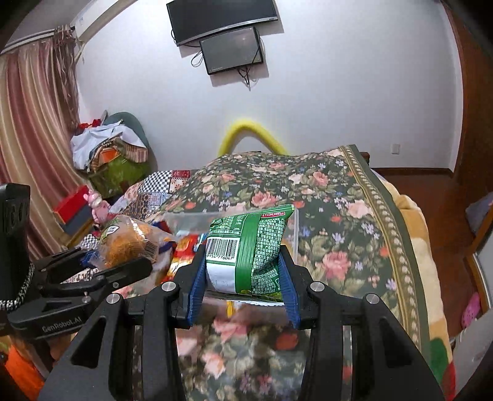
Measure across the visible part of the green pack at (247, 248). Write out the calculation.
Real size ≈ 4.2 cm
Edges: (206, 243), (279, 252)
Apparent size = √((279 - 206)² + (252 - 243)²) = 74 px
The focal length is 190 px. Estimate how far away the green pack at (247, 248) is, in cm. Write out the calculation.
Depth = focal length · real size / apparent size = 190 · 4.2 / 74 = 10.8 cm
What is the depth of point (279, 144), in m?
1.397
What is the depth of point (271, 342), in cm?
18.8
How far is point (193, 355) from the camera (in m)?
0.188
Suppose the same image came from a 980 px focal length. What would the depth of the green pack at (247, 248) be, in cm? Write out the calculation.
Depth = focal length · real size / apparent size = 980 · 4.2 / 74 = 55.6 cm
